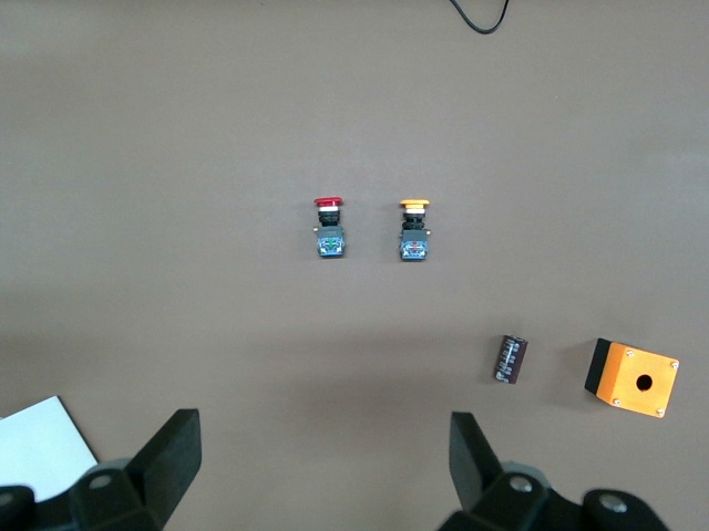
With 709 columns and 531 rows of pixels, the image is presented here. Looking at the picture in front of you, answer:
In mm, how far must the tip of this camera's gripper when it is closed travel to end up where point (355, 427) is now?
478

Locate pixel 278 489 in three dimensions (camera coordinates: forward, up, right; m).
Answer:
(0.615, -0.322, -0.114)

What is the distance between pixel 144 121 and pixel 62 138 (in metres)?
0.119

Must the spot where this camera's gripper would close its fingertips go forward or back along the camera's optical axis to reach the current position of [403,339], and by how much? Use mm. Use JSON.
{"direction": "forward", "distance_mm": 440}

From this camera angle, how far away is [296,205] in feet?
1.955

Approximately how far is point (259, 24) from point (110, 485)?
2.031 feet

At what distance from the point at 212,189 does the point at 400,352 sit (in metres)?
0.348

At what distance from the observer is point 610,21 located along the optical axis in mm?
581

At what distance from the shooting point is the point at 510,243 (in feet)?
1.959

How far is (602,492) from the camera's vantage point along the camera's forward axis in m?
0.101

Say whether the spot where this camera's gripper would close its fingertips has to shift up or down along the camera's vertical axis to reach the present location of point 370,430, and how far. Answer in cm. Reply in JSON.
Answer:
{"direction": "down", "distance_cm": 17.4}

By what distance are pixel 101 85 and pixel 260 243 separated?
0.311 metres

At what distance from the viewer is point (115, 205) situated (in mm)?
597

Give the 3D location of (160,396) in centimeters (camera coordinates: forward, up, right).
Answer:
(60.9, -18.5, -28.2)

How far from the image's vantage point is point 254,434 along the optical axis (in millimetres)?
611

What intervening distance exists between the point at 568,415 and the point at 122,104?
766 mm

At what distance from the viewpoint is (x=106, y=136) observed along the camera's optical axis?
0.592m

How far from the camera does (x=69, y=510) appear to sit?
100 mm

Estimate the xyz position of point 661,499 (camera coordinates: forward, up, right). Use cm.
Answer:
(61.3, -33.5, 43.9)

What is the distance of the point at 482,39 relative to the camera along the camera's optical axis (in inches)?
22.95

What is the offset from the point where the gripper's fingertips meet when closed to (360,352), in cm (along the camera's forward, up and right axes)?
(44.2, -6.1, 1.5)

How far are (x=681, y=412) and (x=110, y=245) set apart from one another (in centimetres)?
84.6
